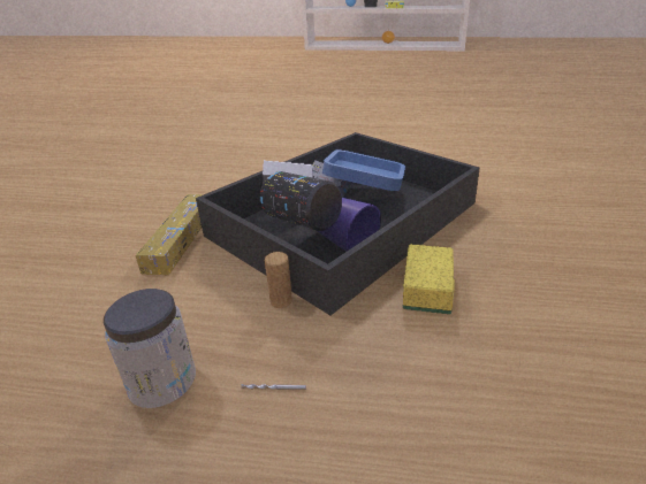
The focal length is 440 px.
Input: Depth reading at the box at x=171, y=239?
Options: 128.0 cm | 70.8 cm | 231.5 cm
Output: 70.8 cm
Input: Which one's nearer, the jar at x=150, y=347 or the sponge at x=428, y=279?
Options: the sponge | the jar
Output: the jar
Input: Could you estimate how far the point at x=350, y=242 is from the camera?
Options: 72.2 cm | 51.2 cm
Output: 72.2 cm
